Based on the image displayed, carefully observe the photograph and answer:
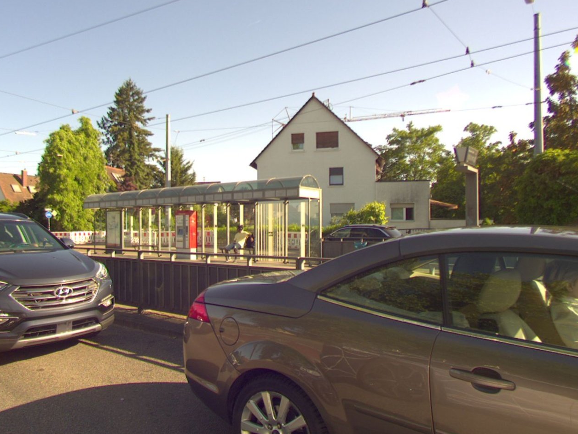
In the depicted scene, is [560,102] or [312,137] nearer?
[560,102]

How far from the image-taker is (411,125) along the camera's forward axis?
56.7 meters

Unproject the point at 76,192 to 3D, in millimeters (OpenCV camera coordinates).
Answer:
(-20477, -2343, 42070)

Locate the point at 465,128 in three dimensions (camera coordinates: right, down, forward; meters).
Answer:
(16.46, -8.15, 46.49)

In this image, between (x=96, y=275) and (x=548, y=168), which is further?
(x=548, y=168)

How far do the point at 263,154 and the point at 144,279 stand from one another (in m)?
31.4

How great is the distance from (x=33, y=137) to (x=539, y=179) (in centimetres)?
3407

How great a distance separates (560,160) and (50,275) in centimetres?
2077

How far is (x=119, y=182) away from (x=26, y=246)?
49657 mm

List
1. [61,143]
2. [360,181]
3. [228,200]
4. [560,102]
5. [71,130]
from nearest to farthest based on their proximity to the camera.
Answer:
1. [228,200]
2. [560,102]
3. [360,181]
4. [61,143]
5. [71,130]

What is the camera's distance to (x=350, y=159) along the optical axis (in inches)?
1437

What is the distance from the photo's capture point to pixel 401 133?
58.7m

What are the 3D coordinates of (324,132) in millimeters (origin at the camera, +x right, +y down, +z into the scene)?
(2659, -6421, 36817)

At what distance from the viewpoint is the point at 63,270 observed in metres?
4.86

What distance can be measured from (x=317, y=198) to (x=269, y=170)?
22.1 meters

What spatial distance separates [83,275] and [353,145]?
32924mm

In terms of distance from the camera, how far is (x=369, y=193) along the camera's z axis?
36.3m

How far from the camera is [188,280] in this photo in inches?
242

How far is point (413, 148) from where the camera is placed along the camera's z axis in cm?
5609

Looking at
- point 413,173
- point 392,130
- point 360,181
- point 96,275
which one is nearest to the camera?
point 96,275

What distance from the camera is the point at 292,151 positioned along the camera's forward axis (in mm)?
37268

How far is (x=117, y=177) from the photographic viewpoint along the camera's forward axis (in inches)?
2544

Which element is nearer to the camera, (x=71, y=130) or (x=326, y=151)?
(x=326, y=151)
